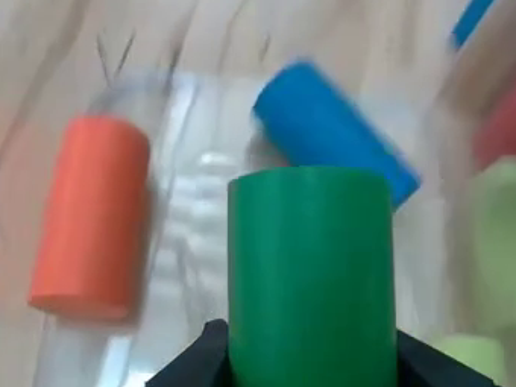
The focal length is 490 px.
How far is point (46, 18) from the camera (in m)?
0.206
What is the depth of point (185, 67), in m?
0.207
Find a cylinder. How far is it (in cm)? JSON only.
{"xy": [311, 334], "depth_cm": 7.7}
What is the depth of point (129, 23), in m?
0.211
